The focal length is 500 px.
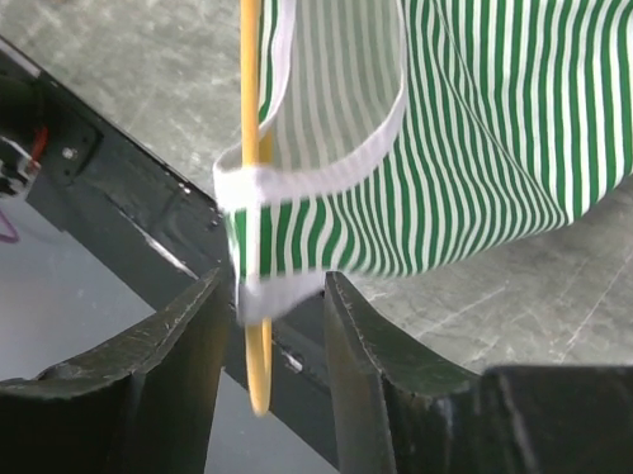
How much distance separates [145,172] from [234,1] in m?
0.186

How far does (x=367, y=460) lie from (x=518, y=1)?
32.1 cm

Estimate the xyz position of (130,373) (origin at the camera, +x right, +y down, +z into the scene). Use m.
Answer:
(-0.028, 0.020, 0.073)

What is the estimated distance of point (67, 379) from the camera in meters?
0.069

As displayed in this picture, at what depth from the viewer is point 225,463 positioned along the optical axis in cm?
46.7

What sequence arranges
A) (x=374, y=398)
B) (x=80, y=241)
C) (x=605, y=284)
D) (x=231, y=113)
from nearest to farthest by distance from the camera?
1. (x=374, y=398)
2. (x=605, y=284)
3. (x=231, y=113)
4. (x=80, y=241)

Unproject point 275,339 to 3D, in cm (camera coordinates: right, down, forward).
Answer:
(-3.7, 9.1, 44.6)

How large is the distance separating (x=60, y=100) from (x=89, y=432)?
0.548m

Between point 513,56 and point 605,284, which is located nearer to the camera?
point 513,56

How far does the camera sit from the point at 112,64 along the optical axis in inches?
19.71

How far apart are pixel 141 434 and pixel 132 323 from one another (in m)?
0.456

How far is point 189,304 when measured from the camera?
111mm

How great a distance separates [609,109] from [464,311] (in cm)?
17.7

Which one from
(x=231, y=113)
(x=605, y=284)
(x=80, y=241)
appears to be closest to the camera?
(x=605, y=284)

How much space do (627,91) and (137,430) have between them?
0.350 metres

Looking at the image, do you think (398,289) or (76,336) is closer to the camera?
(398,289)

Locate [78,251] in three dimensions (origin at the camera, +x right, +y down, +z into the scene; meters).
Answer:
(-0.251, 0.015, 0.511)

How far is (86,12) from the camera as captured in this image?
509 mm

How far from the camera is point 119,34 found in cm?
49.7

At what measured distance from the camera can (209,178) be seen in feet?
1.537

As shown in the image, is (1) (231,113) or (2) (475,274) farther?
(1) (231,113)

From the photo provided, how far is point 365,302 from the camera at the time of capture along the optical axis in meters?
0.115

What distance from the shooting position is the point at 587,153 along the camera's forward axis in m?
0.322
